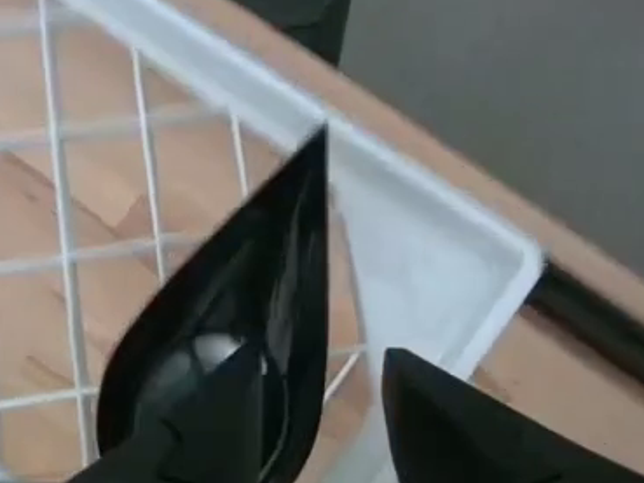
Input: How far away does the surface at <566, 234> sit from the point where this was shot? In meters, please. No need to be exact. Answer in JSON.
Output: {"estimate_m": 0.30}
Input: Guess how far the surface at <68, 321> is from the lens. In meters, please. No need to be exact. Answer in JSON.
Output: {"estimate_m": 0.28}
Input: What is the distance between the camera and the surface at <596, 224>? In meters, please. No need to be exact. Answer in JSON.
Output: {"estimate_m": 1.12}
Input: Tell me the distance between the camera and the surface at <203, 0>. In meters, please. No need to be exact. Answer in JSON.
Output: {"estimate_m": 0.32}
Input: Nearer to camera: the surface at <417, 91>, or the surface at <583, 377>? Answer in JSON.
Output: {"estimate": "surface at <583, 377>"}
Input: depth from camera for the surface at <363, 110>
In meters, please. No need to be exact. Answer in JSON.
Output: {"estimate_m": 0.31}
